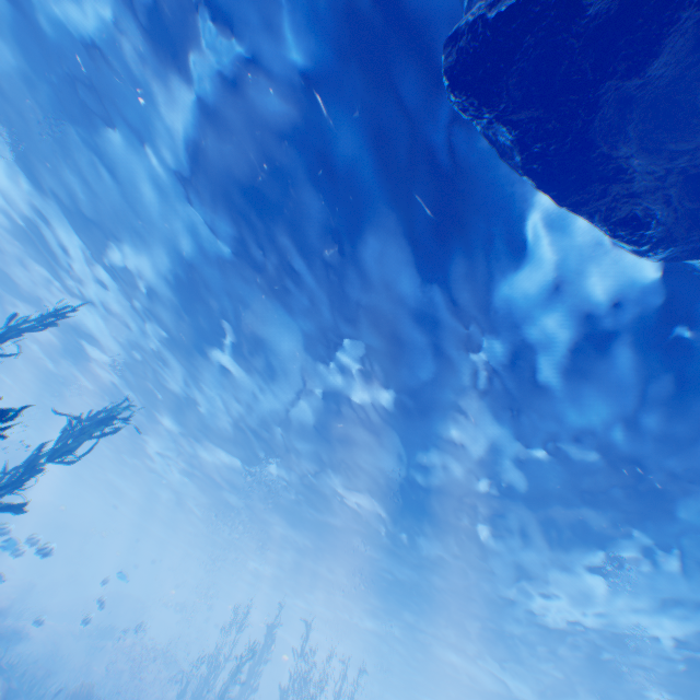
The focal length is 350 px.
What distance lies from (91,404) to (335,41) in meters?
30.3

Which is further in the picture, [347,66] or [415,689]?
[415,689]

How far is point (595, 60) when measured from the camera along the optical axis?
482 centimetres

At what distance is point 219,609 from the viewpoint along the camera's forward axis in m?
75.6

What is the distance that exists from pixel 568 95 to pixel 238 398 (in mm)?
16151

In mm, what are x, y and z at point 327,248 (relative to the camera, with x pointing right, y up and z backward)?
(-643, 2902, -10039)

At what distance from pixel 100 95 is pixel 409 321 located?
11077 mm

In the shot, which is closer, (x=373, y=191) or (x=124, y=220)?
(x=373, y=191)

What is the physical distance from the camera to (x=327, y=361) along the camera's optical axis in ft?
42.5

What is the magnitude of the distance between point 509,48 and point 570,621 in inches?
901

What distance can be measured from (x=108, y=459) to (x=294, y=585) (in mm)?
22874

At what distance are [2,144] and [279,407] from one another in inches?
574

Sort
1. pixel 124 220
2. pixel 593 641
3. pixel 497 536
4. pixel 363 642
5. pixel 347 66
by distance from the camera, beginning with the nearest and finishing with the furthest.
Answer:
pixel 347 66, pixel 124 220, pixel 497 536, pixel 593 641, pixel 363 642

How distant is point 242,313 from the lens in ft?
43.7

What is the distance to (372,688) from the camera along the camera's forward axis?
54125 mm

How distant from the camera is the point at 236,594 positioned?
176ft

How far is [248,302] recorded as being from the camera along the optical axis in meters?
12.8

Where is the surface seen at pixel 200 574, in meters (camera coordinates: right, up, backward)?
(-24.18, -36.40, -56.69)

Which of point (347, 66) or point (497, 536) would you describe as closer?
point (347, 66)

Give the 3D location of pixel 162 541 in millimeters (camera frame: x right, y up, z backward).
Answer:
(-28304, -28964, -52812)

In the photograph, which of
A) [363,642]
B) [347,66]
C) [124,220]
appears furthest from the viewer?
[363,642]

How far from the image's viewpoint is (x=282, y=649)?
4719 centimetres

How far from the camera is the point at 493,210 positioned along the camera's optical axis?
770cm
